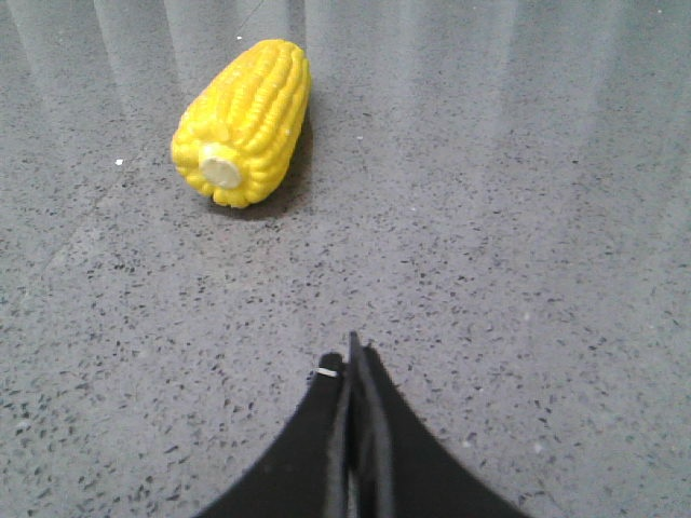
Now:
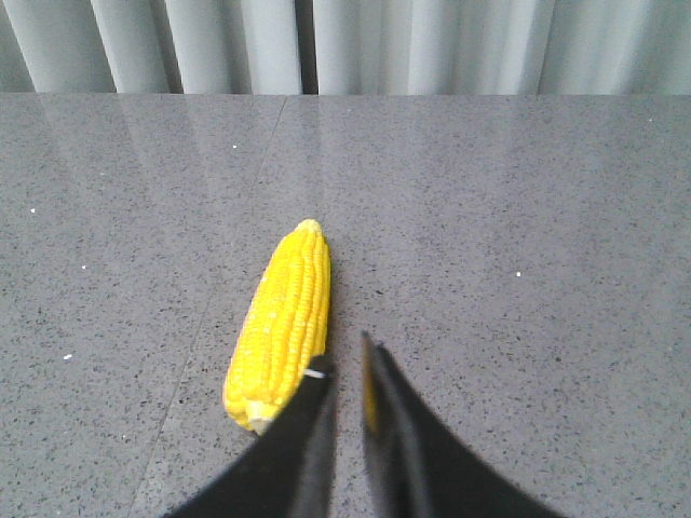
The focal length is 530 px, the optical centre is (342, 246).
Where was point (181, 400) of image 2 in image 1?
[125, 185]
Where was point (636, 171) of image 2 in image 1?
[649, 40]
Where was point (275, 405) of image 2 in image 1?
[235, 148]
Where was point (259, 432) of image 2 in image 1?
[215, 187]
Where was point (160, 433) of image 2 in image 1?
[94, 208]
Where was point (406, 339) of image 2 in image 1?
[397, 147]
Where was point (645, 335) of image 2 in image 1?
[674, 145]
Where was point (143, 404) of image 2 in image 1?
[77, 186]
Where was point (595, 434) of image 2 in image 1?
[624, 215]
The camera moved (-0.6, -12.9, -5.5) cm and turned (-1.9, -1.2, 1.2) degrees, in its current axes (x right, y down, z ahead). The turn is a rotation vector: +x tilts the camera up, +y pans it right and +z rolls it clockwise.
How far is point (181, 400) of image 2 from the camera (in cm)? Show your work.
Match in image 1: (125, 185)
Lens distortion: small
Corrected for the turn = (125, 185) rotated by (1.9, 1.2, -1.2) degrees = (136, 172)
Parallax in y = 172 - 400 = -228 px
Pixels from centre = 172 - 246 = -74 px
Depth = (focal length * move down - pixels from centre * move ahead) / parallax = (530 * (-12.9) - (-74) * (-5.5)) / (-228) = (-6837 - 407) / (-228) = -7244 / (-228) = 31.8 cm
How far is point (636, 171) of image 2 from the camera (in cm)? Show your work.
Match in image 1: (649, 40)
Lens distortion: small
Corrected for the turn = (649, 40) rotated by (1.9, 1.2, -1.2) degrees = (664, 10)
Parallax in y = 10 - 171 = -161 px
Pixels from centre = 10 - 246 = -236 px
Depth = (focal length * move down - pixels from centre * move ahead) / parallax = (530 * (-12.9) - (-236) * (-5.5)) / (-161) = (-6837 - 1298) / (-161) = -8135 / (-161) = 50.5 cm
